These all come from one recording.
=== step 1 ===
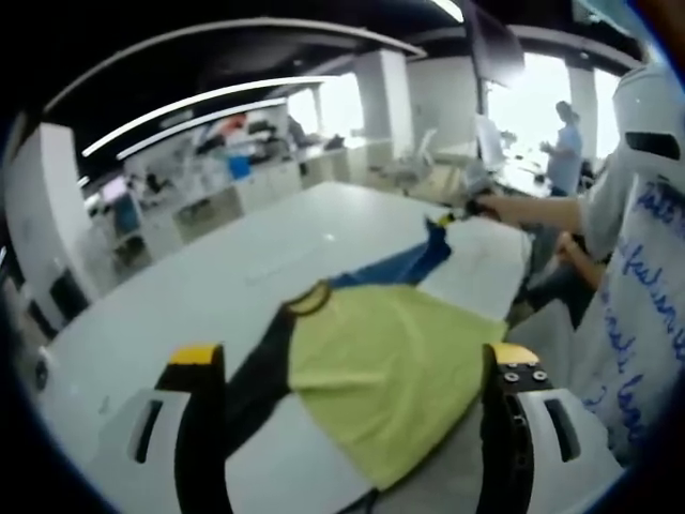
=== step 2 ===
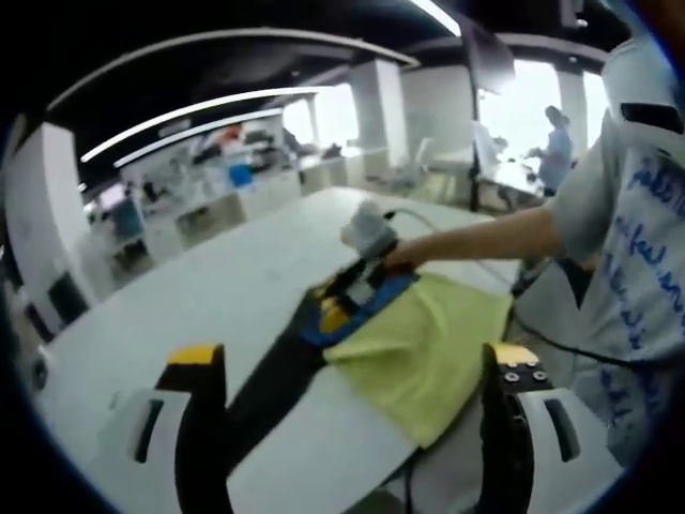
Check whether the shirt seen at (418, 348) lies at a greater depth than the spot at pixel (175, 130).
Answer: No.
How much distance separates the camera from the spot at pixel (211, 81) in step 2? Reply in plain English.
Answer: Around 2.6 m.
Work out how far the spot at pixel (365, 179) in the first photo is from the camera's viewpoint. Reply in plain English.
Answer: Maybe 3.3 m.
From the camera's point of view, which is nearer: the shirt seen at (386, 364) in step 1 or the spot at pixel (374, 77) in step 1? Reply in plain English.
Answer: The shirt seen at (386, 364) in step 1 is closest.
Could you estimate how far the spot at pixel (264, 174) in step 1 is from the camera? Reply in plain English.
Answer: I'd estimate 2.3 m.
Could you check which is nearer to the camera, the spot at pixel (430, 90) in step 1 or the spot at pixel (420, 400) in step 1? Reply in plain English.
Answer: That's the spot at pixel (420, 400) in step 1.
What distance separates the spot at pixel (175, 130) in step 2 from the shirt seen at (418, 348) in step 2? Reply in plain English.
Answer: Approximately 6.5 m.
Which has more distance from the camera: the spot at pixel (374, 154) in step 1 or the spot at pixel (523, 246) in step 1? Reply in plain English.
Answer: The spot at pixel (374, 154) in step 1 is deeper.
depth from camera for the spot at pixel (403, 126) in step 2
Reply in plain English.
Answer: Roughly 4.2 m from the viewpoint.
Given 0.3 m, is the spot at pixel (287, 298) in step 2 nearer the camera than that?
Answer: No.
